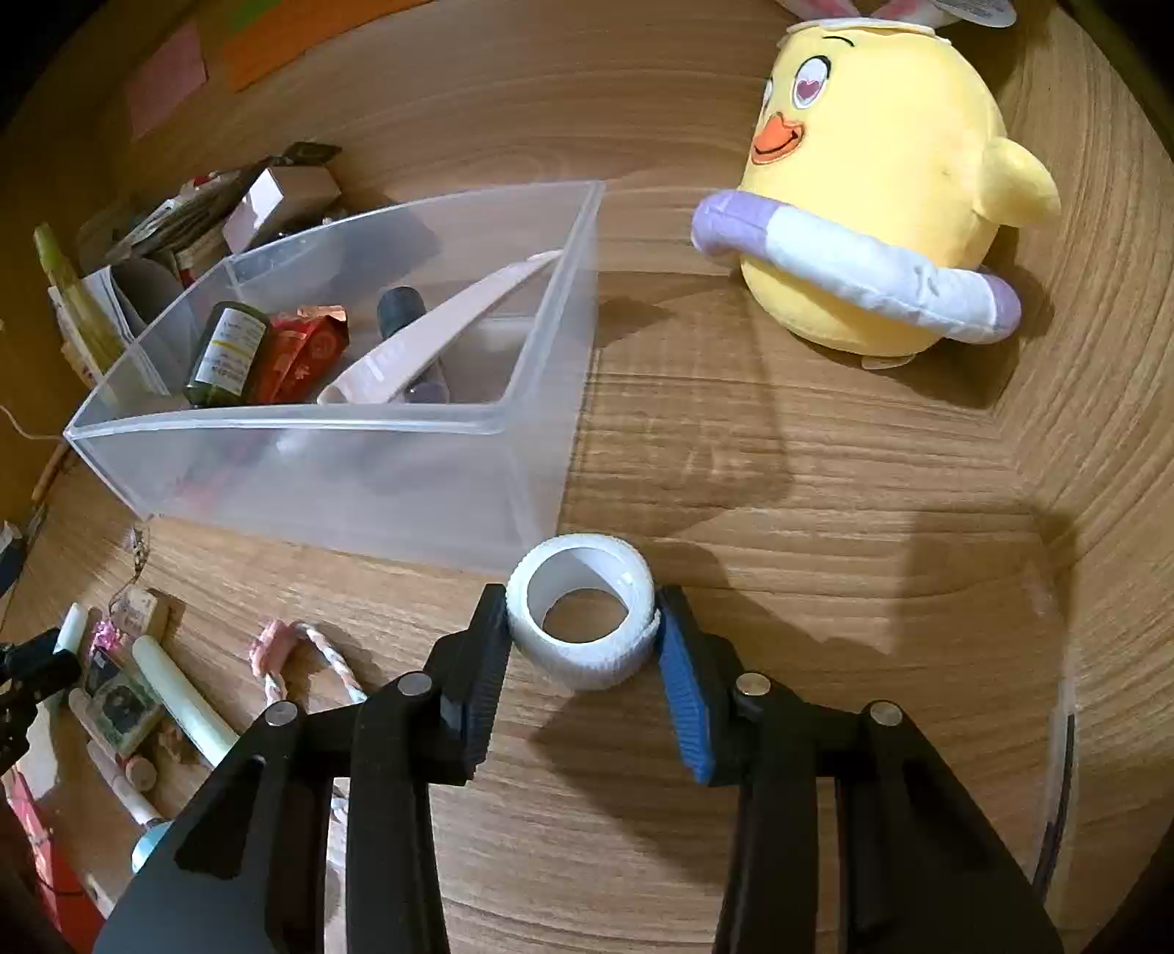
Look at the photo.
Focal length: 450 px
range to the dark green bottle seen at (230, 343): 17.3 cm.
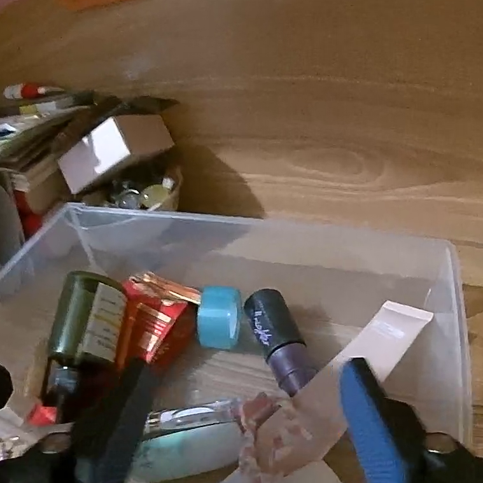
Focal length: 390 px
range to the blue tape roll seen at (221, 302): 23.0 cm.
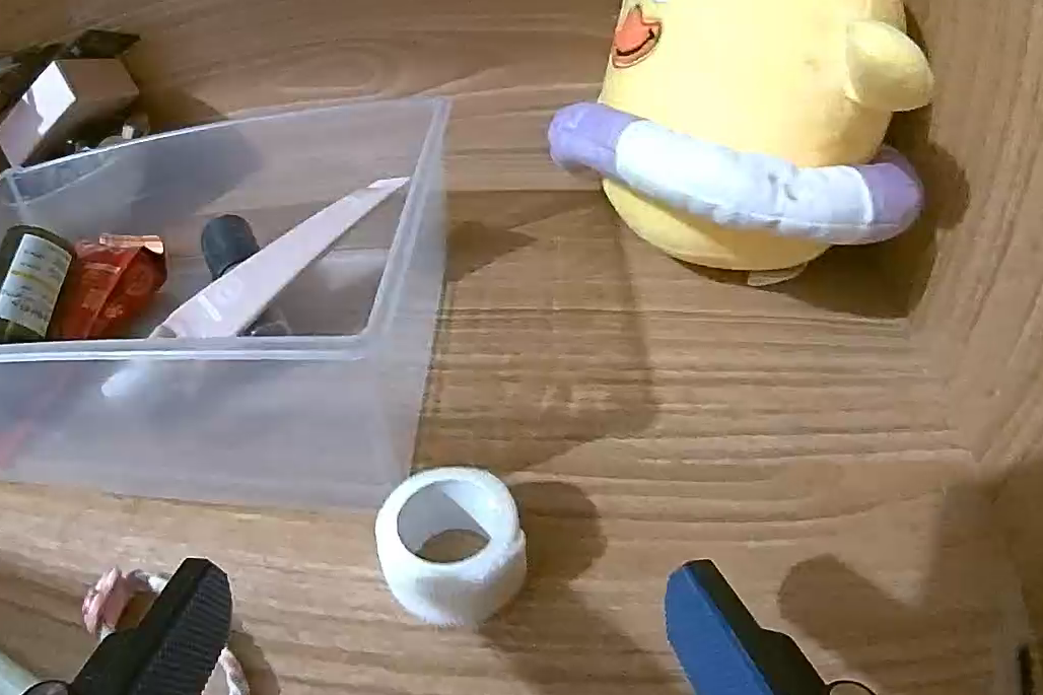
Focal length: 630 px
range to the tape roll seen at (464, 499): 17.3 cm.
